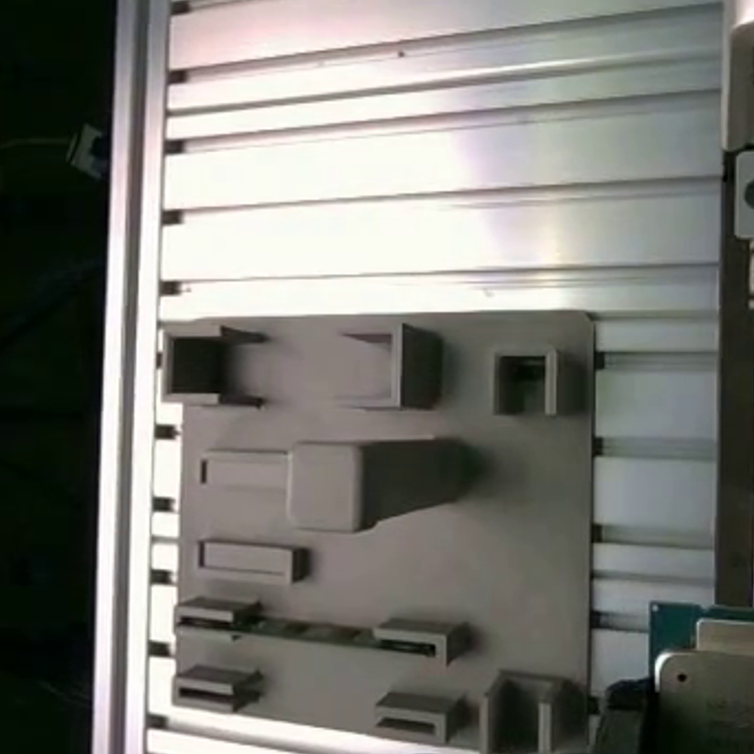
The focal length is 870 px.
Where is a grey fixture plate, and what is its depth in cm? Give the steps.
Position in the image: (491, 563)
Edges: (378, 317), (378, 733)
Span in the image = 733 - 317 = 416 px
Actual span ≈ 17.1 cm
Depth = focal length * actual span / span in the image = 870 * 17.1 / 416 = 35.8 cm
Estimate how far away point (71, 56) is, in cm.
143.9
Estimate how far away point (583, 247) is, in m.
0.366
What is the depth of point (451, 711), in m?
0.354
